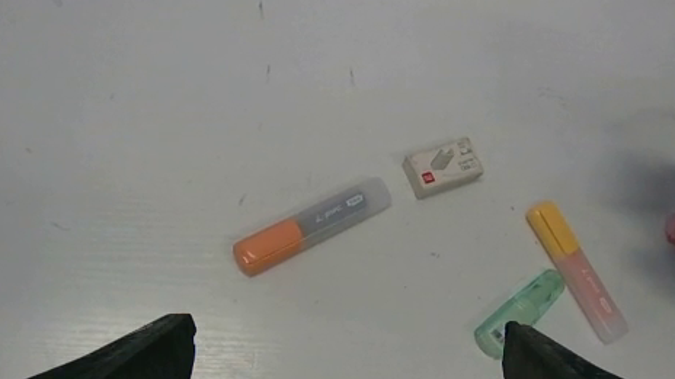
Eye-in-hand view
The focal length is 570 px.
how far is the hand from the pink marker @ [557, 237] at the finger tips
In cm, please. No need to be exact. Write numbers in words. Thirty-two centimetres
What direction, left or right, puts the gripper in line with the orange marker @ [269, 247]? Left
What's the fingertip-to-target distance if the target is the green marker @ [531, 302]? In cm, please. No need to be exact. Write numbers in words. Twenty-nine centimetres
how far ahead of the gripper tips is the white eraser along its axis
In cm, please. No need to be exact. Write numbers in words. Twenty-four centimetres
The white eraser right of the gripper? Write 1 for yes and 0 for no. 1
How far back from the lens is the orange marker @ [269, 247]? In cm, please. No need to be exact. Write numbers in words. Thirty-eight centimetres
